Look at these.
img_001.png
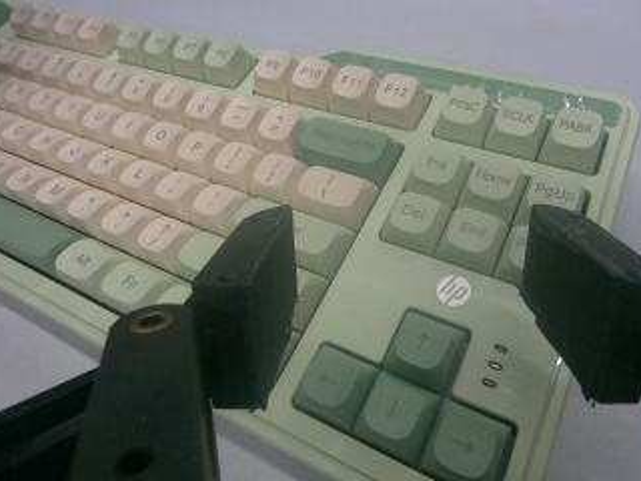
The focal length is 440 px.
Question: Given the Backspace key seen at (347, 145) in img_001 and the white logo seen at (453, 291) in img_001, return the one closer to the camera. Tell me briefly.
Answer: The nearer one is the white logo.

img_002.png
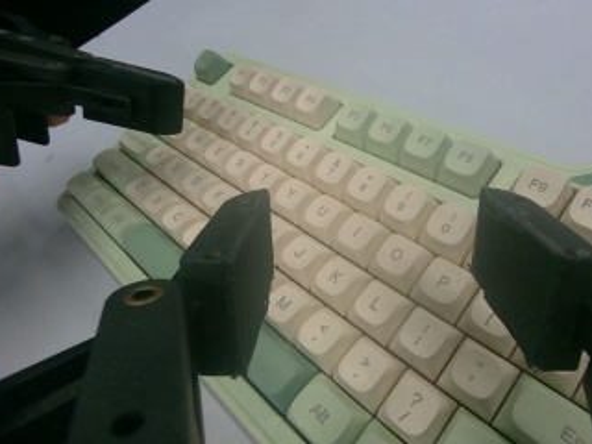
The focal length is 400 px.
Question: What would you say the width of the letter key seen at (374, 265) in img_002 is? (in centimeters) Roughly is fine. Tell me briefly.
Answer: Maybe 2 centimetres.

